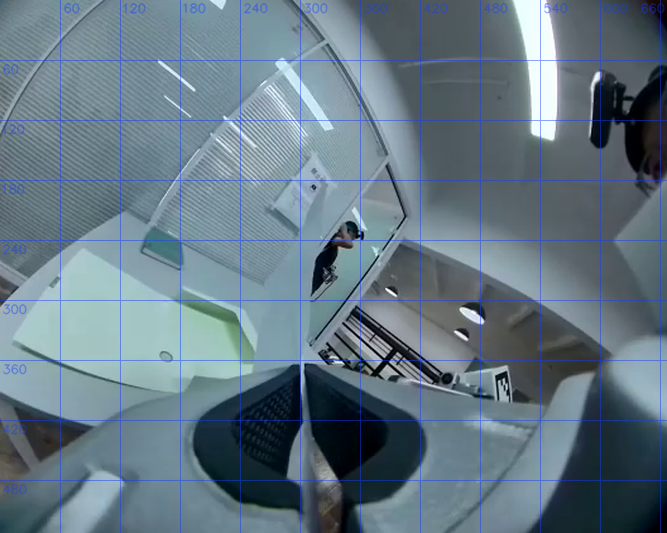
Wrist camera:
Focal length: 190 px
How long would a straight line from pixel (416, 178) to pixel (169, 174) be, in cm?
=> 235
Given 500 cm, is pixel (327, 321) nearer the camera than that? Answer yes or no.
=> yes
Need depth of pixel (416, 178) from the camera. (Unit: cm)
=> 211
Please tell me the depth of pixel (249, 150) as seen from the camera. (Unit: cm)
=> 91
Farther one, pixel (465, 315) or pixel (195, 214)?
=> pixel (465, 315)
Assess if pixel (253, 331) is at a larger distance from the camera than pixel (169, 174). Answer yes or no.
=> no
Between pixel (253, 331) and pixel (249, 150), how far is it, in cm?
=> 96
